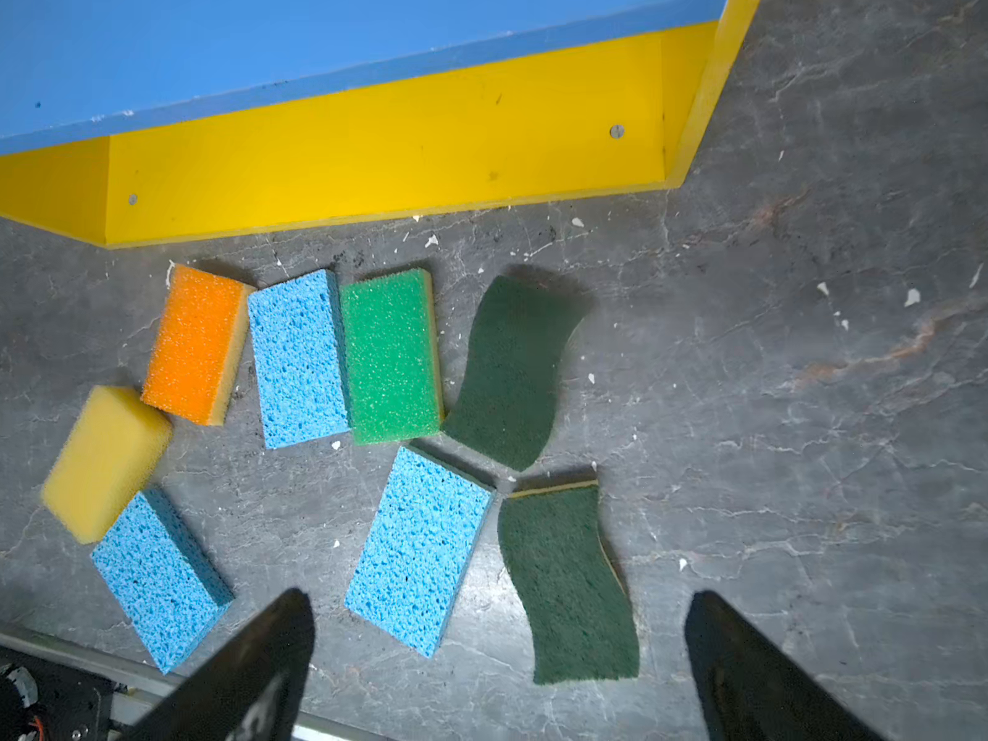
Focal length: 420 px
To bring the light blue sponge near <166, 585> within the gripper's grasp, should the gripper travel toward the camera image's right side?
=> no
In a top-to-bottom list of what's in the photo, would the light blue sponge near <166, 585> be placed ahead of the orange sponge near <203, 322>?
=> no
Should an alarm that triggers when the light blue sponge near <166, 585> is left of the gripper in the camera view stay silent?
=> no
